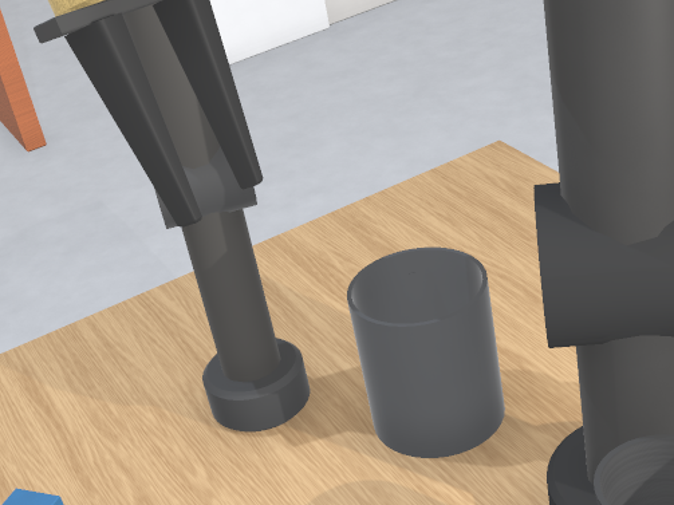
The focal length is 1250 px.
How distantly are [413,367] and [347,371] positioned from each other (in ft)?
0.455

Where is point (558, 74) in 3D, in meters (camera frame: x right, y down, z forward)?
(0.101, -0.081, 0.576)

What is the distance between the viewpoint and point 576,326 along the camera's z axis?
61.1cm

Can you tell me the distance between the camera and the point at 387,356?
0.763 m

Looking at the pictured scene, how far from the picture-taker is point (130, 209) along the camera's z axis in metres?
2.546

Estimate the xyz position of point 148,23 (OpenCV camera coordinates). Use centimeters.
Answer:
(-10.6, -12.8, 70.9)

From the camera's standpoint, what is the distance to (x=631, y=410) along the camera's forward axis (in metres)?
0.646

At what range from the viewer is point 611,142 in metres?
0.571

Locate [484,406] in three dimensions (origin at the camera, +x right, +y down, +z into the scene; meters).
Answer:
(0.093, 0.098, 0.790)

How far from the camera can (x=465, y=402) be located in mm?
779

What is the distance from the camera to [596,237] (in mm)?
597

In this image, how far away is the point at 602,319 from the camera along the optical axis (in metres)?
0.607

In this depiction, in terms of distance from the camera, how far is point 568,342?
2.055ft

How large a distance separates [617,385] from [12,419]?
47.4cm
